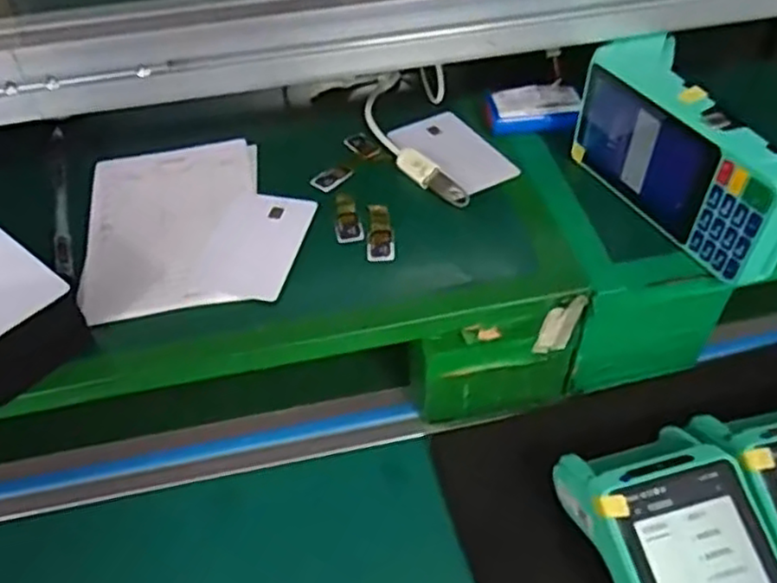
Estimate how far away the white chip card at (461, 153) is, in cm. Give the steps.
Endpoints: (387, 133), (520, 173)
Actual size ≈ 9.5 cm
Size in pixels = √((520 − 387)² + (173 − 133)²) = 139 px
Focal length ≈ 700 px
Depth = focal length × actual size ÷ size in pixels = 700 × 9.5 ÷ 139 = 47.8 cm
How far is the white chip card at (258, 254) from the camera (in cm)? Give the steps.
Endpoints: (276, 196), (230, 301)
Actual size ≈ 6.9 cm
Size in pixels = √((276 − 230)² + (301 − 196)²) = 115 px
Depth = focal length × actual size ÷ size in pixels = 700 × 6.9 ÷ 115 = 42.0 cm
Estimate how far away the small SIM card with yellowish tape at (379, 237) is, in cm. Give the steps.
Endpoints: (380, 204), (380, 262)
Actual size ≈ 3.5 cm
Size in pixels = 262 − 204 = 58 px
Depth = focal length × actual size ÷ size in pixels = 700 × 3.5 ÷ 58 = 42.2 cm
